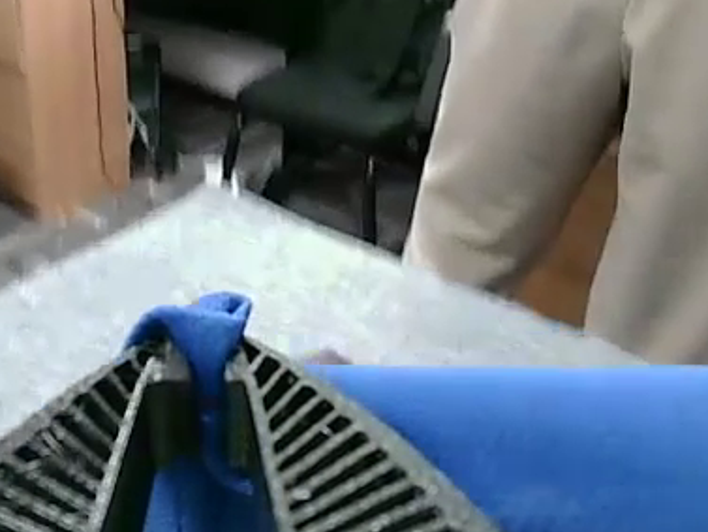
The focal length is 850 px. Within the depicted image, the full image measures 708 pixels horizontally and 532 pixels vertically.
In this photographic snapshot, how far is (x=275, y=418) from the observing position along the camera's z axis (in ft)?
0.366

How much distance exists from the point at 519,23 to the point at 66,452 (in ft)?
2.559

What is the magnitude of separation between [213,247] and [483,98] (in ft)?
1.021

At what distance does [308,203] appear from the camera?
221.3 centimetres

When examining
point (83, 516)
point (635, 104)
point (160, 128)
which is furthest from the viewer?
point (160, 128)

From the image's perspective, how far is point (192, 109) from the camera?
2.834 metres

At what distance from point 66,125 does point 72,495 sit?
2.166 meters

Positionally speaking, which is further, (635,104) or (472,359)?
(635,104)

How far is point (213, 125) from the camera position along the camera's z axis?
9.064 feet

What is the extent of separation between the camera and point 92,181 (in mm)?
2241

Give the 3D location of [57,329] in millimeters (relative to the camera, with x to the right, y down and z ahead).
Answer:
(-232, 51, 651)

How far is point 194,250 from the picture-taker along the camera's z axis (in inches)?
30.20

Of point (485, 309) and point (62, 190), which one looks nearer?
point (485, 309)

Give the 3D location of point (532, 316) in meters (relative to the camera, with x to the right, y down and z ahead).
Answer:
(0.135, 0.038, 0.684)

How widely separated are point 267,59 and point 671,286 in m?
1.839

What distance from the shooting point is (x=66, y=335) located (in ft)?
2.121

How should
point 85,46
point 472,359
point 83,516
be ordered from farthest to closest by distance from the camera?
point 85,46 → point 472,359 → point 83,516

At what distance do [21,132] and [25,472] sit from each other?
2.164 metres

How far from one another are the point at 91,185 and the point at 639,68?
174.4cm

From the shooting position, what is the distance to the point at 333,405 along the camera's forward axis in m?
0.111

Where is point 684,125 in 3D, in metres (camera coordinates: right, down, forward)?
(0.282, -0.123, 0.778)

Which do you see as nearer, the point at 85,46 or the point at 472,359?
the point at 472,359

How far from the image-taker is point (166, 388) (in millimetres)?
118
